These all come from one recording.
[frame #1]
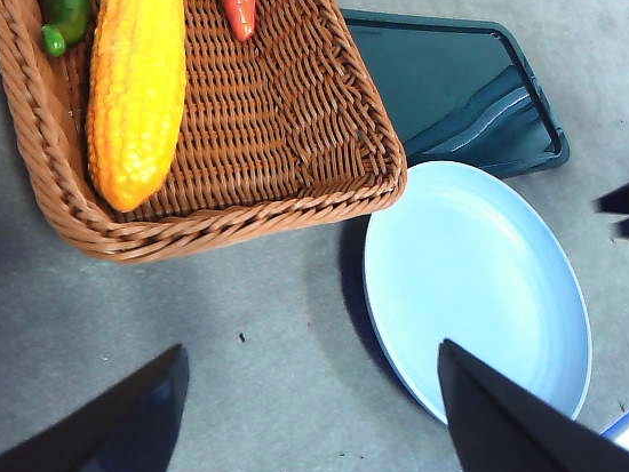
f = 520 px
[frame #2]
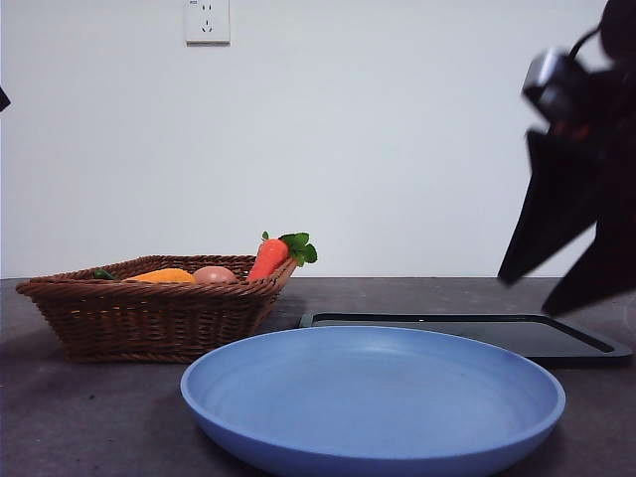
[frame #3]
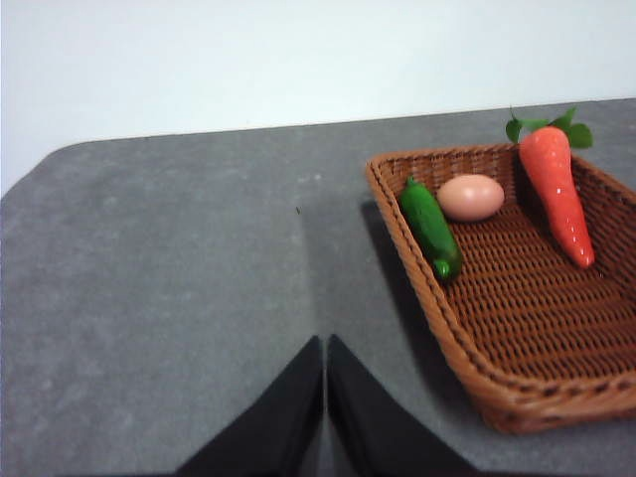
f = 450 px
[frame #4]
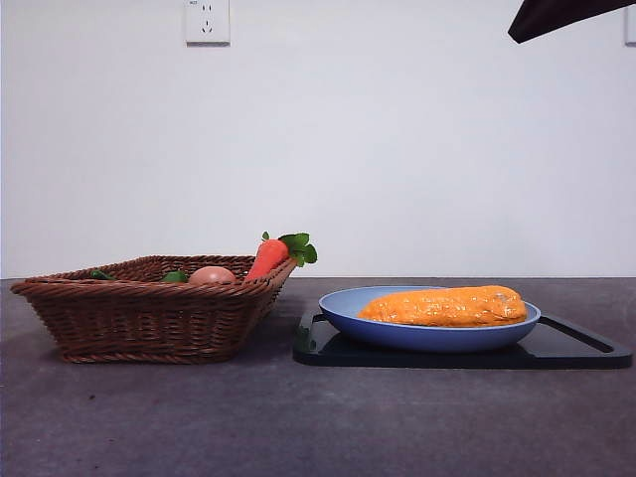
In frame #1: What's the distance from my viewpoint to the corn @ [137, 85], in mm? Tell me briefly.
Depth: 257 mm.
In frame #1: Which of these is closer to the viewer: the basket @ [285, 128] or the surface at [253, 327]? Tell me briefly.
The surface at [253, 327] is closer to the camera.
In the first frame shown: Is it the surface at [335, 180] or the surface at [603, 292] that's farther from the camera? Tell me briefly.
The surface at [603, 292].
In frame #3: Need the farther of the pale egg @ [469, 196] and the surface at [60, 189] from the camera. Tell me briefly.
Probably the surface at [60, 189].
